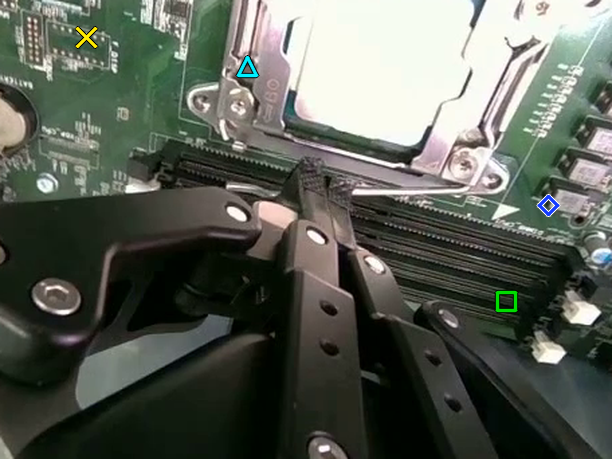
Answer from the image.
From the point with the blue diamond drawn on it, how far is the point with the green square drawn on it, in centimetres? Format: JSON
{"answer_cm": 4.3}

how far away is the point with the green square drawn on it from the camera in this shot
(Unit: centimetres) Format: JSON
{"answer_cm": 19.4}

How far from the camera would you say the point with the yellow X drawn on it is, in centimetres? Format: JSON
{"answer_cm": 15.7}

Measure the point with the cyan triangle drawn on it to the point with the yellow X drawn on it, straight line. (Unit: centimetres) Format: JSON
{"answer_cm": 5.1}

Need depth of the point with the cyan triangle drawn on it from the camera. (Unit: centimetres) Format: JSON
{"answer_cm": 15.4}

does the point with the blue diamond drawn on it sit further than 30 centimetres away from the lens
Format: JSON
{"answer": false}

